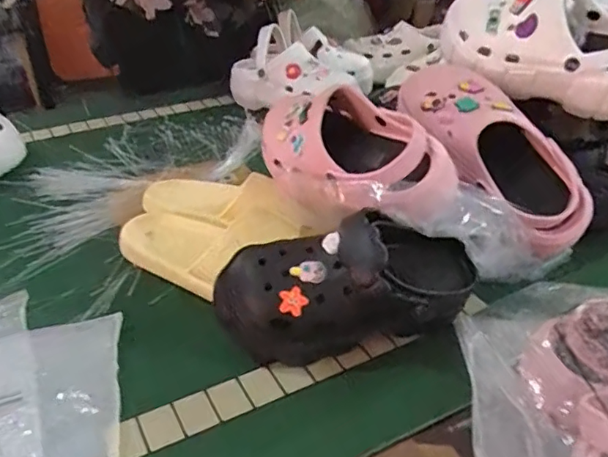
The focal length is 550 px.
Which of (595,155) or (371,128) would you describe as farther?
(595,155)

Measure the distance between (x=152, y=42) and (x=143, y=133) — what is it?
0.772 feet

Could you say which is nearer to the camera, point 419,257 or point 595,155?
point 419,257

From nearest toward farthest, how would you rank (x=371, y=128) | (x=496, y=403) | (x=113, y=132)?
(x=496, y=403) → (x=371, y=128) → (x=113, y=132)

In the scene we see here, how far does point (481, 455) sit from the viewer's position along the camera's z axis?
425 mm

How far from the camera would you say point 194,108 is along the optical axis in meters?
1.060

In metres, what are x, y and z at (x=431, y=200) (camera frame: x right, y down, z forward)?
(0.124, -0.027, 0.538)

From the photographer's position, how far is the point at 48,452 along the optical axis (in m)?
0.434

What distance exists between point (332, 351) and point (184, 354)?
0.141 metres

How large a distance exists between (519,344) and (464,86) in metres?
0.315

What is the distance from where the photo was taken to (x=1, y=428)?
0.448 meters

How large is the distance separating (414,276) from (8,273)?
0.462 m

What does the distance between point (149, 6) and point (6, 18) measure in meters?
1.894

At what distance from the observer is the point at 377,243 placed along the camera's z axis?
48.3 cm

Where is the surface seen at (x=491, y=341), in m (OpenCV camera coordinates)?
(0.167, 0.101, 0.496)

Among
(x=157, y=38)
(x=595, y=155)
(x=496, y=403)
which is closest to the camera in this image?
(x=496, y=403)

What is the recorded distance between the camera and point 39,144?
3.108ft

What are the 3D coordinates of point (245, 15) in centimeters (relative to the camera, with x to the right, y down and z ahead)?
(-12.0, -43.4, 111.6)

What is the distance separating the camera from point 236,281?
516 mm

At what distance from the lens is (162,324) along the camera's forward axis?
0.563 metres

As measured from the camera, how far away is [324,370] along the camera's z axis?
521 mm

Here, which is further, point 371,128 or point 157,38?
point 157,38

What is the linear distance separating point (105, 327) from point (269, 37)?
0.699m
